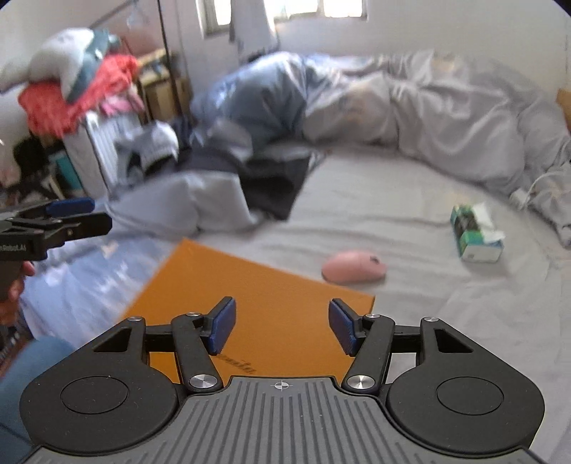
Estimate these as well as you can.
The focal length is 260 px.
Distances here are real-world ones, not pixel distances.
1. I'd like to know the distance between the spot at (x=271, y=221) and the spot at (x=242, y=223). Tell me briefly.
~6.7 cm
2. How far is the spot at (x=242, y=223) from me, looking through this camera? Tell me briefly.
Estimated at 58.2 cm.
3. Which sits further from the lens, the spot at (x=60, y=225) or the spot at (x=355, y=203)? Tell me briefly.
The farther one is the spot at (x=355, y=203).
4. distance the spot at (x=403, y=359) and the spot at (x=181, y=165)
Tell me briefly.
The distance is about 63.3 cm.
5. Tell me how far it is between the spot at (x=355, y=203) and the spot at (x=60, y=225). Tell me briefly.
Roughly 58.8 cm.
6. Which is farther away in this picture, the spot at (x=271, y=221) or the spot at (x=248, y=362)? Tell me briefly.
The spot at (x=271, y=221) sits farther back.
